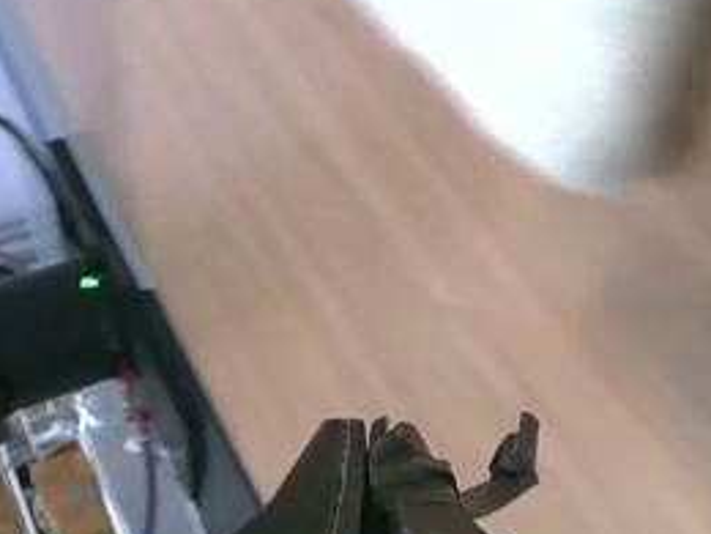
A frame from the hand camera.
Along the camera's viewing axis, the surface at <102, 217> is 21.2 in out.
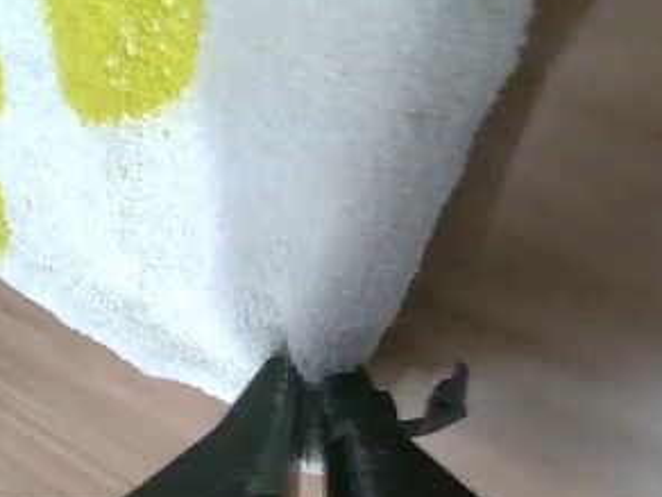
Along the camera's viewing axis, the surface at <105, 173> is 5.8 in out.
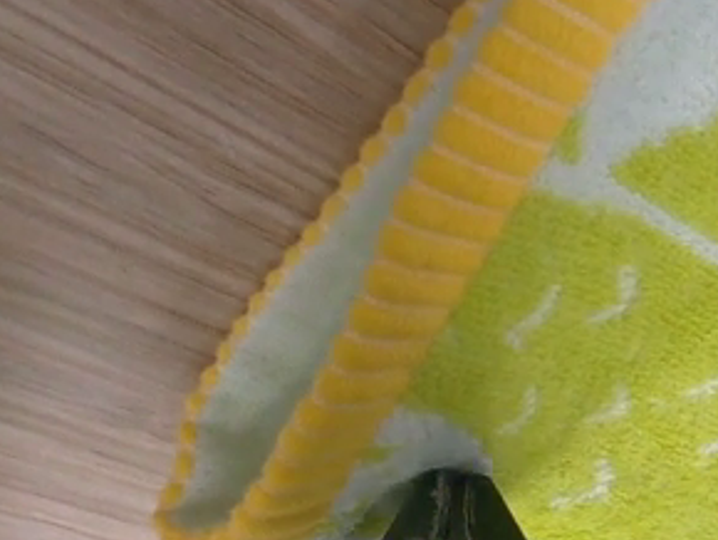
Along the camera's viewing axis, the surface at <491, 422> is 5.5 in out.
